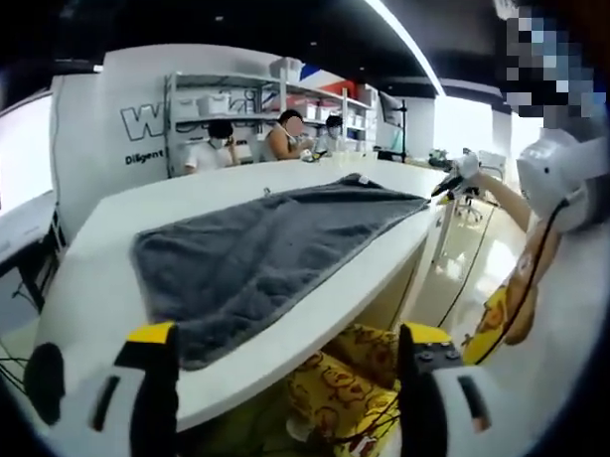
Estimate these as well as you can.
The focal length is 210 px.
For this image, determine the depth of the spot at (448, 225).
[1] 0.71 meters [2] 1.54 meters [3] 0.32 meters
2
Which is closest to the camera between the spot at (373, 111) and the spot at (237, 292)?
[1] the spot at (373, 111) [2] the spot at (237, 292)
2
Along the viewing direction, how far away is the spot at (354, 381)?
[1] 0.12 meters [2] 0.23 meters [3] 0.33 meters [4] 0.17 meters
3
Need the camera-distance difference: the spot at (468, 248) minus the spot at (158, 211).
[1] 0.71 meters [2] 6.98 meters [3] 1.52 meters [4] 3.26 meters
3
how far the spot at (332, 334) from the spot at (448, 225)
[1] 3.41 meters [2] 1.85 meters
2
